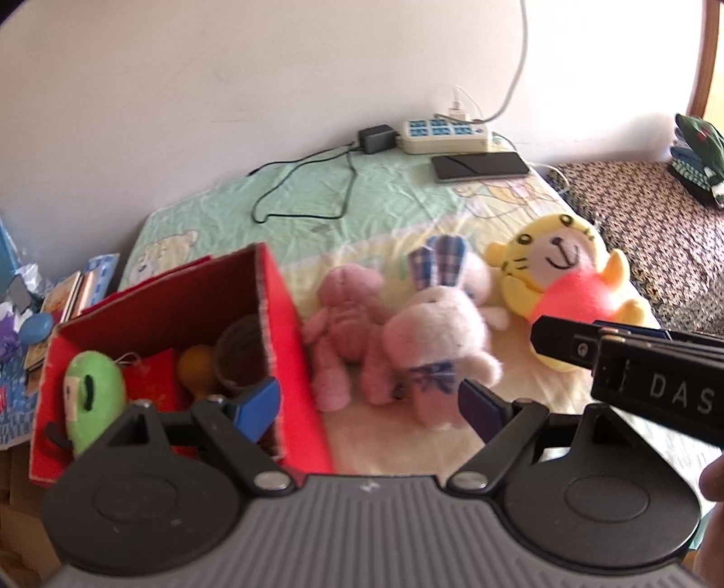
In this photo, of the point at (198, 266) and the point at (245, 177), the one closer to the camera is the point at (198, 266).
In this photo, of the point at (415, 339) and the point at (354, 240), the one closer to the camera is the point at (415, 339).
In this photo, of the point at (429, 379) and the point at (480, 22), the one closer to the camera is the point at (429, 379).
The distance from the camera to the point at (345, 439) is 295 millimeters.
